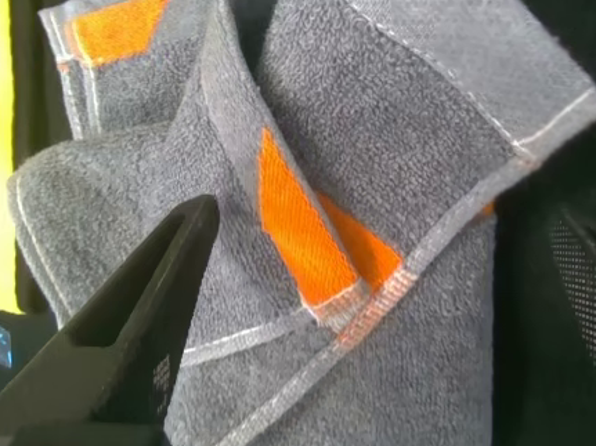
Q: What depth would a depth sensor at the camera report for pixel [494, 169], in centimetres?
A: 11.4 cm
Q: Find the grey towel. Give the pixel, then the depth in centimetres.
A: [458, 381], 14.1 cm
